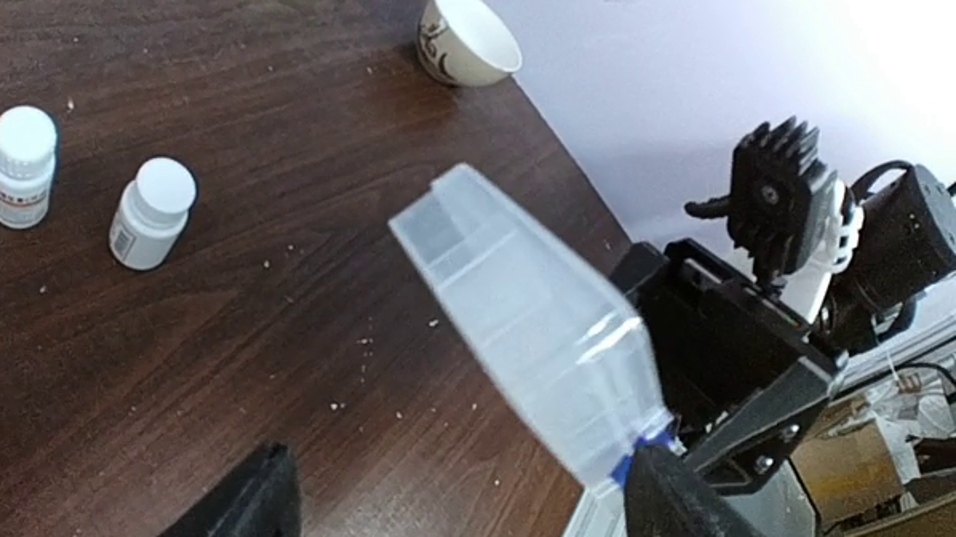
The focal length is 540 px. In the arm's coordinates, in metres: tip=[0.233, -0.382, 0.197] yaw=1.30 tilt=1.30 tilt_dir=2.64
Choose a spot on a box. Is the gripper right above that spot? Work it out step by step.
Box: pixel (533, 333)
Where the gripper would land: (201, 531)
Gap right in the image ≈ -0.007 m (measured in the arm's xy plane; from this camera angle, the point appears right of the landing spot)
Gap up in the image ≈ 0.018 m
Image right, in the arm's axes = (cos(yaw), sin(yaw)) = (cos(1.30), sin(1.30)) = (0.267, 0.964)
Image up, in the arm's axes = (-sin(yaw), cos(yaw)) = (-0.964, 0.267)
Move = gap right × image right + gap up × image up = -0.007 × (0.267, 0.964) + 0.018 × (-0.964, 0.267) = (-0.019, -0.002) m
Goal = tip + move = (0.233, -0.382) + (-0.019, -0.002) = (0.214, -0.384) m
Length of the move = √((-0.019)² + (-0.002)²) = 0.019 m
Lined up (within 0.02 m)? 0.019 < 0.02, so yes
